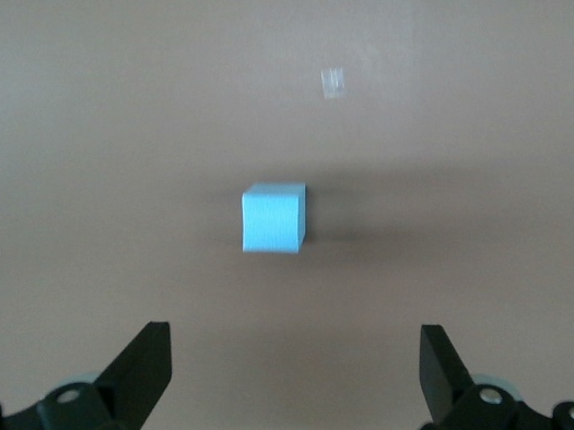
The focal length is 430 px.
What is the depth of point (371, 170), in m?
0.489
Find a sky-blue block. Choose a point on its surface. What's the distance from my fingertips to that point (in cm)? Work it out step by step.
Where the fingertips would meet: at (297, 332), depth ≈ 16.4 cm
Sky-blue block: at (272, 205), depth ≈ 44.0 cm
Ahead = object depth − fingertip depth = 44.0 − 16.4 = 27.6 cm
Right of the fingertips ≈ -4.3 cm
Down from the fingertips ≈ -2.8 cm
Straight-line distance = √(ahead² + right² + down²) = √(27.6² + (-4.3)² + (-2.8)²) = 28.1 cm
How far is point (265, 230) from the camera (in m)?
0.446
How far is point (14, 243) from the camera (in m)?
0.533
